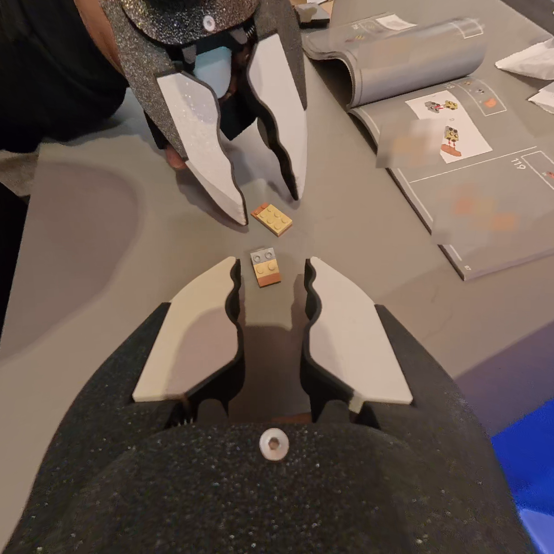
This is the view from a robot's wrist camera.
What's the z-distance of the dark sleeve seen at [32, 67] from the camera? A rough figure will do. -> 20 centimeters
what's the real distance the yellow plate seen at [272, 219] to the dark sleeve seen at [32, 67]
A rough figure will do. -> 24 centimeters
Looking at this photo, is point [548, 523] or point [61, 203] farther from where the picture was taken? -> point [61, 203]
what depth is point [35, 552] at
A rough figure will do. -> 4 centimeters
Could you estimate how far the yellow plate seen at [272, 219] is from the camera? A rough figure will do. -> 19 centimeters
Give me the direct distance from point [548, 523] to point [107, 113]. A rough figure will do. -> 39 centimeters
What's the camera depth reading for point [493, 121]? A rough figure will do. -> 21 centimeters
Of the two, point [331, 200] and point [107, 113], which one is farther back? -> point [107, 113]
